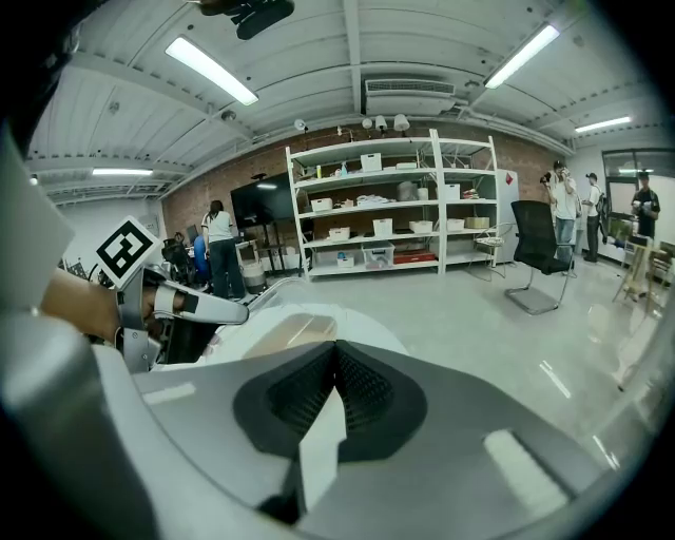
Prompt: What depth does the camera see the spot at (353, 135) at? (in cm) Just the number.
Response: 246.3

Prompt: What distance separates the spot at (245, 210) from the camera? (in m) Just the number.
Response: 2.579

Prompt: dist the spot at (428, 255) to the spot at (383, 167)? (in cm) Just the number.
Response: 170.2

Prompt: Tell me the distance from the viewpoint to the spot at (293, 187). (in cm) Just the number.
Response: 218.5

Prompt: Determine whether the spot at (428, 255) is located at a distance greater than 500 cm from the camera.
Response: Nope

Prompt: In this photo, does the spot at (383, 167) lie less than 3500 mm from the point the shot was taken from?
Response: Yep

